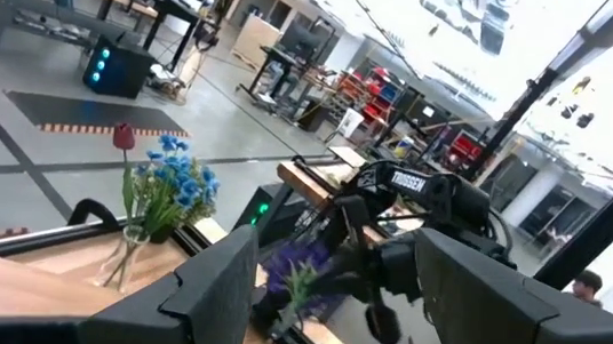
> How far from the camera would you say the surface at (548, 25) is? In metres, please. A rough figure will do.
Roughly 4.21 m
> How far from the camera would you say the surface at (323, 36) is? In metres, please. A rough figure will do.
Roughly 5.33 m
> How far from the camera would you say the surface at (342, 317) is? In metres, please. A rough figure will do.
Roughly 2.65 m
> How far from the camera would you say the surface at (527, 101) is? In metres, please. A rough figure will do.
Roughly 1.73 m
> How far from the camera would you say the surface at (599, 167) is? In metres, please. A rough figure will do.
Roughly 4.38 m
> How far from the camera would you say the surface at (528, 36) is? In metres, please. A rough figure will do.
Roughly 4.48 m
